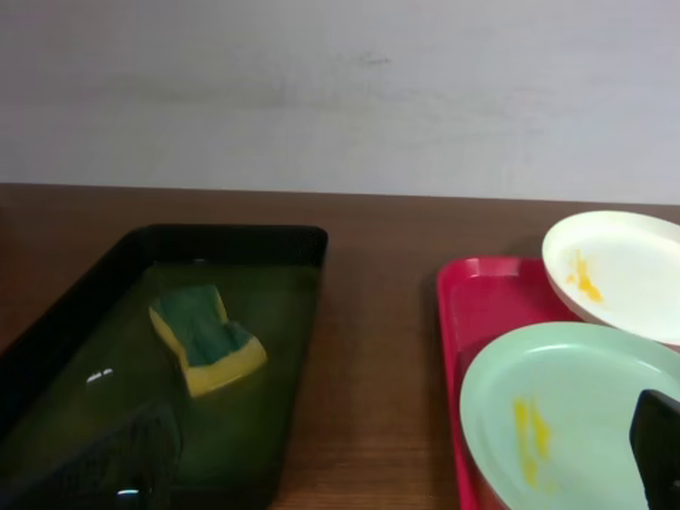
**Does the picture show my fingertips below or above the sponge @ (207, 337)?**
below

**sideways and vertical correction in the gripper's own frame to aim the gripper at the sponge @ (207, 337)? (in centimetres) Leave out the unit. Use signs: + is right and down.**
[-14.4, +12.5]

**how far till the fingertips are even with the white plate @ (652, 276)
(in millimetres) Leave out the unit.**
320

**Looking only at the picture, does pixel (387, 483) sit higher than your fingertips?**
no

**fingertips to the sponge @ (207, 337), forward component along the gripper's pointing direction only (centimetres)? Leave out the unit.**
19.9

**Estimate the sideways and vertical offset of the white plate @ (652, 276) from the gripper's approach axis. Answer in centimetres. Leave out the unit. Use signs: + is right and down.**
[+23.6, +14.1]

